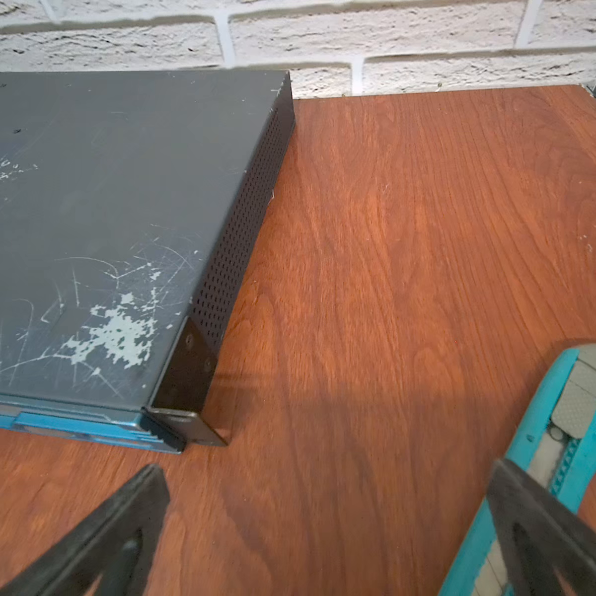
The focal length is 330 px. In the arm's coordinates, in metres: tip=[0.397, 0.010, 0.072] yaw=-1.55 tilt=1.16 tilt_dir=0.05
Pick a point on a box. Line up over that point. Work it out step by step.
Box: pixel (24, 231)
Where the gripper would land: (341, 520)
Offset right in the image ≈ -0.181 m
Offset up in the image ≈ 0.128 m
Image right, in the arm's axes = (cos(yaw), sin(yaw)) = (cos(-1.55), sin(-1.55)) = (0.021, -1.000)
Image up, in the arm's axes = (-sin(yaw), cos(yaw)) = (1.000, 0.021)
Move = offset right × image right + offset up × image up = -0.181 × (0.021, -1.000) + 0.128 × (1.000, 0.021) = (0.124, 0.184) m
Goal = tip + move = (0.397, 0.010) + (0.124, 0.184) = (0.521, 0.194) m
Length of the move = √(0.124² + 0.184²) = 0.222 m
Lined up before the move (within 0.02 m)? 0.222 ≥ 0.02, so no
